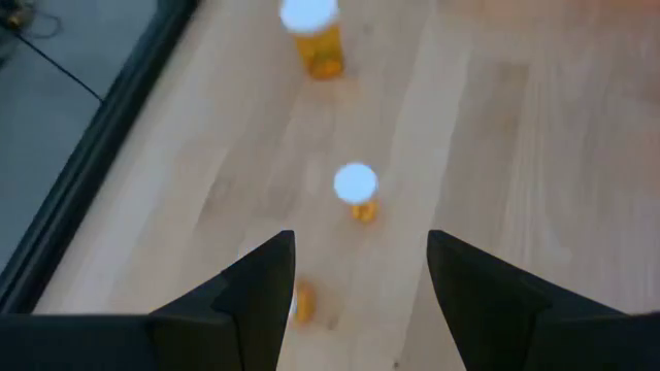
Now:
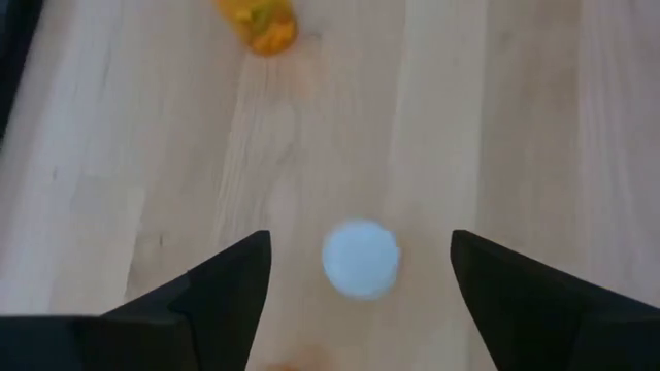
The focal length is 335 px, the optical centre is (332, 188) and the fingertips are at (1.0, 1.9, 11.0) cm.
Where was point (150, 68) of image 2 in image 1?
[242, 79]
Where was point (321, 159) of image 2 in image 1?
[343, 146]
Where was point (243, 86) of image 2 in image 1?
[301, 97]
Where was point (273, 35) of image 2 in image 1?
[326, 67]
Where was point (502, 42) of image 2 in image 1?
[472, 90]
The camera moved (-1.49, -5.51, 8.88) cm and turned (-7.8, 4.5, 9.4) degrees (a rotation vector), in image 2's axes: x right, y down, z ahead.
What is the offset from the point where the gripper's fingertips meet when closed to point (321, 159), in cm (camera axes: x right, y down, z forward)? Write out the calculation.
In image 1: (343, 146)
Lens distortion: small
With the camera's turn undone = (343, 146) rotated by (7.8, -4.5, -9.4) degrees = (306, 100)
Parallax in y = 100 - 159 = -59 px
Pixels from centre = 100 - 188 = -88 px
Depth = (focal length × move down - pixels from centre × move ahead) / parallax = (335 × (-5.51) - (-88) × 8.88) / (-59) = (-1845.85 - (-781.44)) / (-59) = -1064.41 / (-59) = 18.0 cm
Right of the camera = (x - centre x) × depth / focal length = (321 - 332) × 18.0 / 335 = -0.6 cm
Down from the camera = (y - centre y) × depth / focal length = (159 - 188) × 18.0 / 335 = -1.6 cm
From the fingertips = (right, down, depth) - fingertips = (-0.6, -1.6, 18.0) - (1.0, 1.9, 11.0) = (-1.6, -3.5, 7.0) cm
Between the fingers? no
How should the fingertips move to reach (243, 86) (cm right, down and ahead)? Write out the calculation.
In image 1: (301, 97)
Lens distortion: small
With the camera's turn undone = (301, 97) rotated by (7.8, -4.5, -9.4) degrees = (253, 54)
Parallax in y = 54 - 86 = -32 px
Pixels from centre = 54 - 188 = -134 px
Depth = (focal length × move down - pixels from centre × move ahead) / parallax = (335 × (-5.51) - (-134) × 8.88) / (-32) = (-1845.85 - (-1189.92)) / (-32) = -655.93 / (-32) = 20.5 cm
Right of the camera = (x - centre x) × depth / focal length = (243 - 332) × 20.5 / 335 = -5.4 cm
Down from the camera = (y - centre y) × depth / focal length = (86 - 188) × 20.5 / 335 = -6.2 cm
From the fingertips = (right, down, depth) - fingertips = (-5.4, -6.2, 20.5) - (1.0, 1.9, 11.0) = (-6.4, -8.1, 9.5) cm
Between the fingers? no
